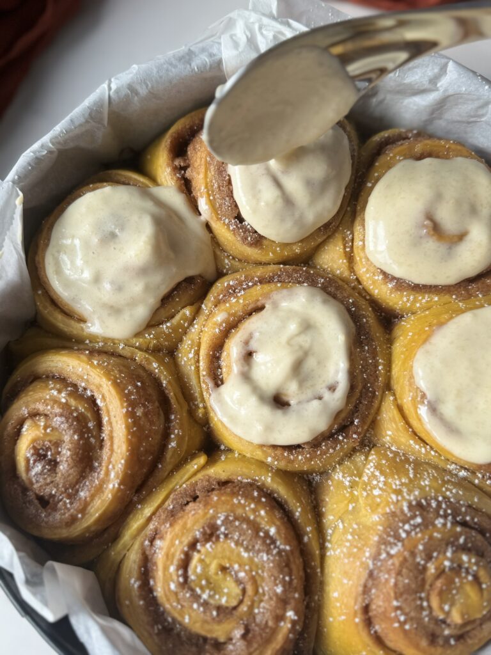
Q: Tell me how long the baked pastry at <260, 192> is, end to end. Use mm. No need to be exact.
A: 81 mm
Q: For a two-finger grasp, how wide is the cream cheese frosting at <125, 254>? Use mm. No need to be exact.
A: 62 mm
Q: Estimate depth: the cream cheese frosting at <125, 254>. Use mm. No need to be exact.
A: 365 mm
